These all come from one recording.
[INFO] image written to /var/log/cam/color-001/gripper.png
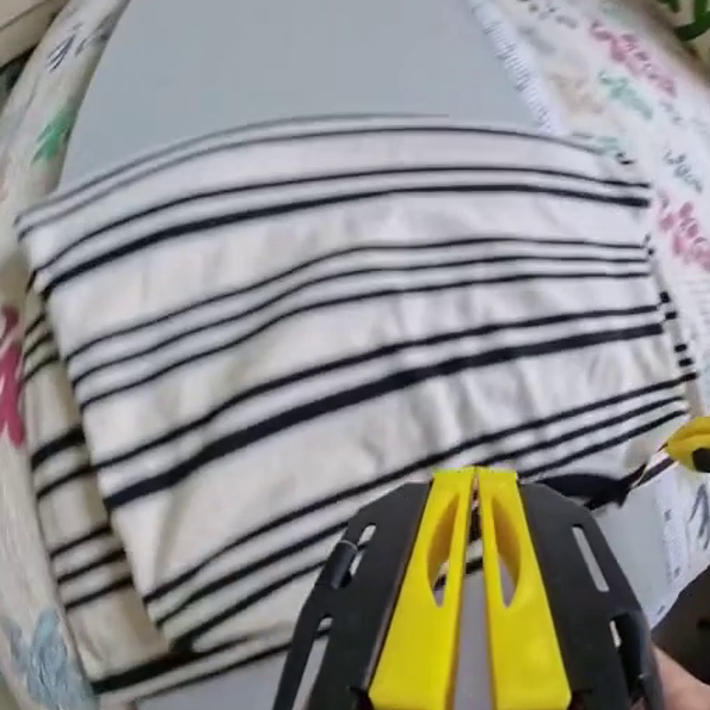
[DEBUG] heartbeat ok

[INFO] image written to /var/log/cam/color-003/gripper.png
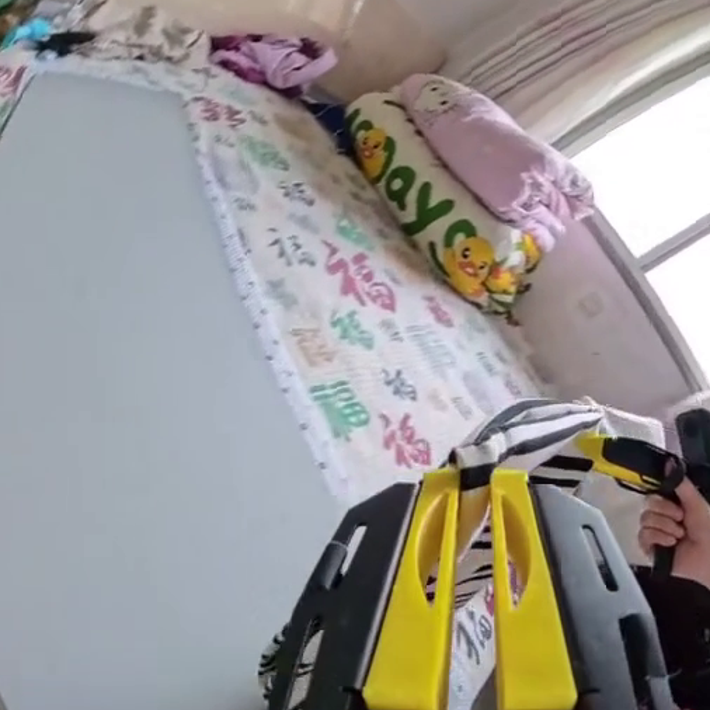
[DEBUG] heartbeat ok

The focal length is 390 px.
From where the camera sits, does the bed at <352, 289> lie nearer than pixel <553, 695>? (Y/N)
N

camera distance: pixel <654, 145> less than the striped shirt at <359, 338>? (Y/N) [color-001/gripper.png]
N

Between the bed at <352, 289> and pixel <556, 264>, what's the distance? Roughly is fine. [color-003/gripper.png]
91 centimetres

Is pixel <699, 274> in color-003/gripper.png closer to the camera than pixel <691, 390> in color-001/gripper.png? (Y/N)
N

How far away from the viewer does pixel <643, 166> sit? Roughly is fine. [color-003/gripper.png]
122 centimetres

